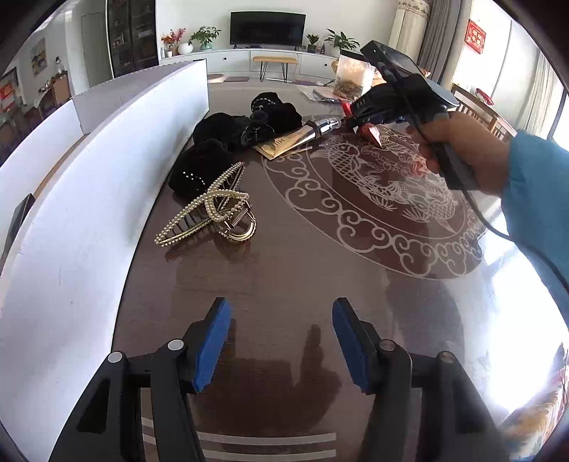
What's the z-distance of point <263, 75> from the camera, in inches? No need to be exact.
It's about 78 inches away.
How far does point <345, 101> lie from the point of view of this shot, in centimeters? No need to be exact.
About 38 centimeters.
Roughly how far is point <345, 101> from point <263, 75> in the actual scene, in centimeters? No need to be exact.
About 234 centimeters apart.
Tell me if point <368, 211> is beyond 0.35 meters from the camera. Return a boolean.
false
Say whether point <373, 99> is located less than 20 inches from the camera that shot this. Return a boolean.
true
